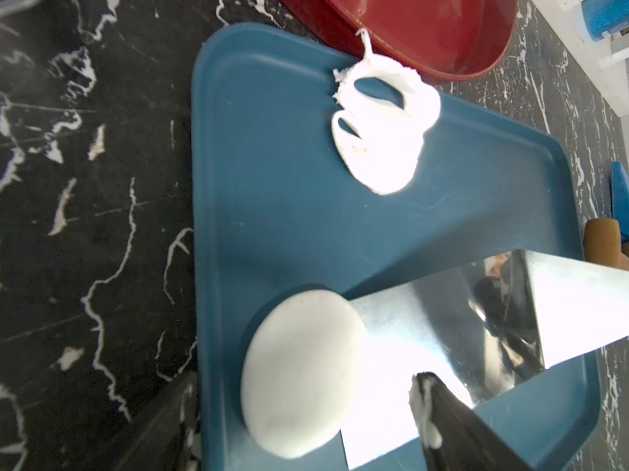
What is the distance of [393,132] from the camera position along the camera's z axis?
164 mm

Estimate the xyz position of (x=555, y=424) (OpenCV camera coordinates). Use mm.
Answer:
(209, 154, 248)

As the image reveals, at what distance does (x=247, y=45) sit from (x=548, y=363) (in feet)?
0.772

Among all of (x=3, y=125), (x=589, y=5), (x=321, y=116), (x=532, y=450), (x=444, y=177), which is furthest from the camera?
(x=589, y=5)

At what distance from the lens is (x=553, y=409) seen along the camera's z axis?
0.249 metres

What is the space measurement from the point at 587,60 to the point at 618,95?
120mm

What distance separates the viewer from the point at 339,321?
0.419 feet

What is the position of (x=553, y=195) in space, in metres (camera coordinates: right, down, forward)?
(0.249, -0.039, 0.294)

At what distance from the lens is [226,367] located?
0.110m

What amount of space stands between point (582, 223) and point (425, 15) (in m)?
0.321

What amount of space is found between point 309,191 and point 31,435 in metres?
0.126

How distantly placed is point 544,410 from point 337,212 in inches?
9.99

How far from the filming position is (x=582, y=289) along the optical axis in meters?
0.177

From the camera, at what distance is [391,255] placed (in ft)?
0.535

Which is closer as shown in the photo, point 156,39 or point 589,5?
point 156,39

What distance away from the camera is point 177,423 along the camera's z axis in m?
0.076

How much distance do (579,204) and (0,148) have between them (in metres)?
0.504

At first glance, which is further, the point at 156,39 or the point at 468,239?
the point at 468,239

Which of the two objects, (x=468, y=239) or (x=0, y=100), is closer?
(x=0, y=100)

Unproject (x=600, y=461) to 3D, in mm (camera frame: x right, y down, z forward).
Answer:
(304, 225, 306)

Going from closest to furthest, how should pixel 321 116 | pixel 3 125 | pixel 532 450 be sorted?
pixel 3 125 < pixel 321 116 < pixel 532 450

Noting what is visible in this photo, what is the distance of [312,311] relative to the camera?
12.4cm

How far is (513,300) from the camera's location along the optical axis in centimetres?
17.3
